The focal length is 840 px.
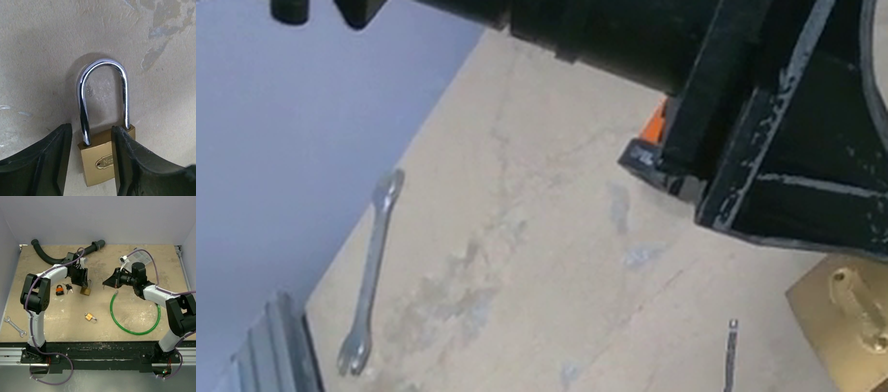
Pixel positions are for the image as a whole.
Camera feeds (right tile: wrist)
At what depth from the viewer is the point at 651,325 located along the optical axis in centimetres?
39.7

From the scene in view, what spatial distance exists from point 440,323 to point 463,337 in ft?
0.11

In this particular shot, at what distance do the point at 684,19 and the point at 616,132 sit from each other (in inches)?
10.04

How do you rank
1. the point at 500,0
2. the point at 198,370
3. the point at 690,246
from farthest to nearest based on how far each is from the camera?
the point at 198,370
the point at 690,246
the point at 500,0

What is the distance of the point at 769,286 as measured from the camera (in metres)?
0.35

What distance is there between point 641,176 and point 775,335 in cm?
12.5

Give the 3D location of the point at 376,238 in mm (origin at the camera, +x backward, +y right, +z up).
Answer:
(-685, -121, -34)

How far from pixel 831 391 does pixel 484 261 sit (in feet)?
0.94

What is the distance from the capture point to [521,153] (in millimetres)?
569

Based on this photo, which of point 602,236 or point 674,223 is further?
point 602,236

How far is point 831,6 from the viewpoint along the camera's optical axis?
0.22 metres

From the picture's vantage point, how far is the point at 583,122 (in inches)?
20.66

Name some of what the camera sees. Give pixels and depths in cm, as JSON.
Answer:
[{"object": "padlock", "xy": [870, 331], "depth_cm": 27.8}]

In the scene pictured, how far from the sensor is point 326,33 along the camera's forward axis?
0.70 m

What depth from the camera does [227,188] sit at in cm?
73.1

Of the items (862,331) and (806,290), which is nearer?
(862,331)

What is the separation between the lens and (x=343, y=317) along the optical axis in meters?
0.68

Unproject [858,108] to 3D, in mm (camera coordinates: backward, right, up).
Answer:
(-241, 94, 27)
